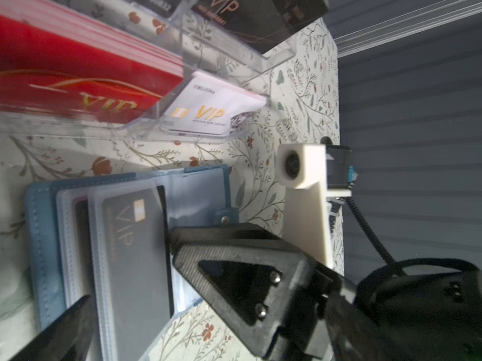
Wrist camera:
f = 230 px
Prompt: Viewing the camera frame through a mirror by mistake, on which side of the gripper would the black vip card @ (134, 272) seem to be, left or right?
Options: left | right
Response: right

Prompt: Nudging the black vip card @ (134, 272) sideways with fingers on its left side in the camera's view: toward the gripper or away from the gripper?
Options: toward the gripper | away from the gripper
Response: toward the gripper

